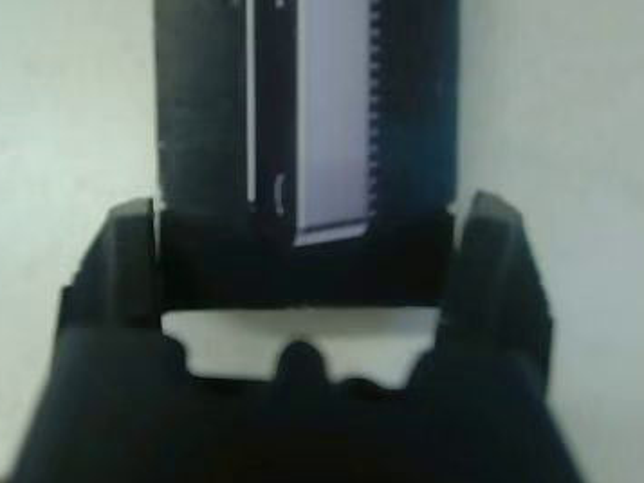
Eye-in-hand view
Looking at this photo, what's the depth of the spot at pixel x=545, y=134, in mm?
About 142 millimetres.

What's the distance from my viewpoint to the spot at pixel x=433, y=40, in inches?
I'd say 3.8 inches.

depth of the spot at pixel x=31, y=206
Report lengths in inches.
5.0 inches from the camera.

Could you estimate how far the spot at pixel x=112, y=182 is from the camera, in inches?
Maybe 5.1 inches.

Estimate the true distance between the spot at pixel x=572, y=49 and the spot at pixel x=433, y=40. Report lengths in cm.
Looks like 6.7 centimetres.

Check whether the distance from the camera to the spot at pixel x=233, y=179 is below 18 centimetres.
Yes

